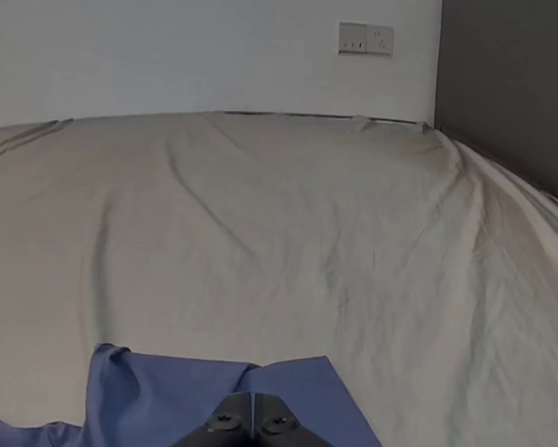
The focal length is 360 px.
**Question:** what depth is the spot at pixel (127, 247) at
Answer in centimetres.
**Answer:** About 39.0 cm from the camera.

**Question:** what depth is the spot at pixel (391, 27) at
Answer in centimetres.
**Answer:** About 99.5 cm from the camera.

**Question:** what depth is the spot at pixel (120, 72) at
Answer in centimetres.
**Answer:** About 101.5 cm from the camera.

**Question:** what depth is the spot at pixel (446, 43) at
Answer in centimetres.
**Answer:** About 94.3 cm from the camera.

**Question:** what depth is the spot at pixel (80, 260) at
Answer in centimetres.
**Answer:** About 36.0 cm from the camera.

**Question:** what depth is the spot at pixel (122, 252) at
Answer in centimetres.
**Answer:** About 37.8 cm from the camera.

